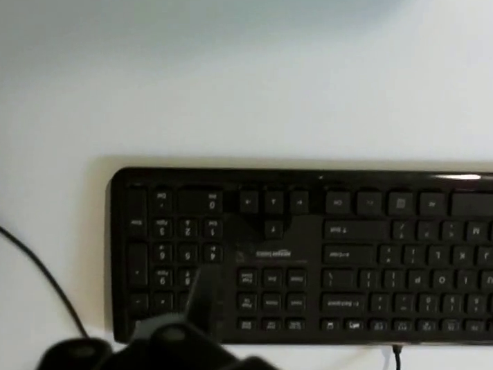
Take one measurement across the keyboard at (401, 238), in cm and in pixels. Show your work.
Physical size ≈ 13.3 cm
Edges: (400, 341), (402, 171)
Size in the image = sqrt((402 - 400)^2 + (341 - 171)^2) = 170 px
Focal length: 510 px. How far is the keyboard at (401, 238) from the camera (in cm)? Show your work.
Depth = focal length * physical size / size in the image = 510 * 13.3 / 170 = 39.9 cm
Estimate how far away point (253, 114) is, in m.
0.382
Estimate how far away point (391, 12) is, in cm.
37.0
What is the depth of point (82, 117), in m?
0.379
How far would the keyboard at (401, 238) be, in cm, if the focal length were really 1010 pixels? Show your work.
Depth = focal length * physical size / size in the image = 1010 * 13.3 / 170 = 79.0 cm
